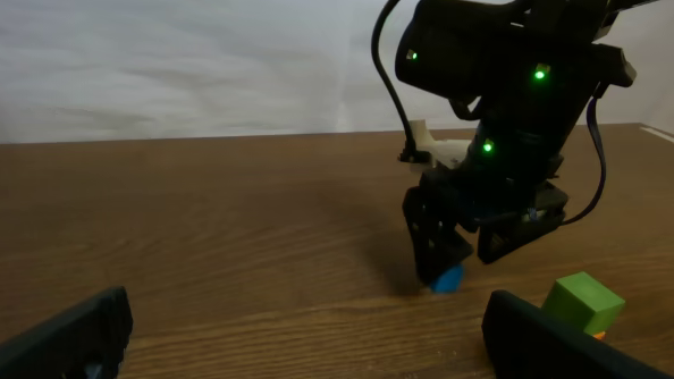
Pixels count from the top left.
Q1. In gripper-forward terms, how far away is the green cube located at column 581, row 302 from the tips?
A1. 102 millimeters from the fingertips.

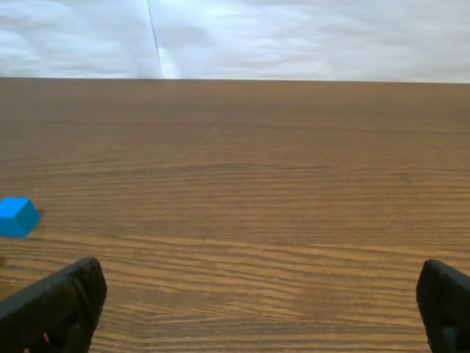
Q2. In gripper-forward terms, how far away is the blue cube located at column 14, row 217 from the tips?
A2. 168 millimeters from the fingertips.

